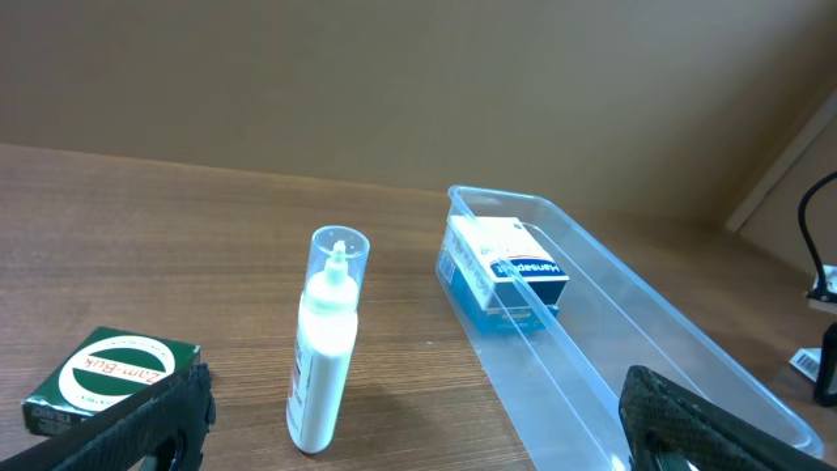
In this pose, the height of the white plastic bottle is 14.0 cm.
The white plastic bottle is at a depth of 21.4 cm.
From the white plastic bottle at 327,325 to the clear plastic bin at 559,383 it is 15.4 cm.
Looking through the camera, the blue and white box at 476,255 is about 37.7 cm away.
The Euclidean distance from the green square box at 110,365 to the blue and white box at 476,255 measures 27.3 cm.
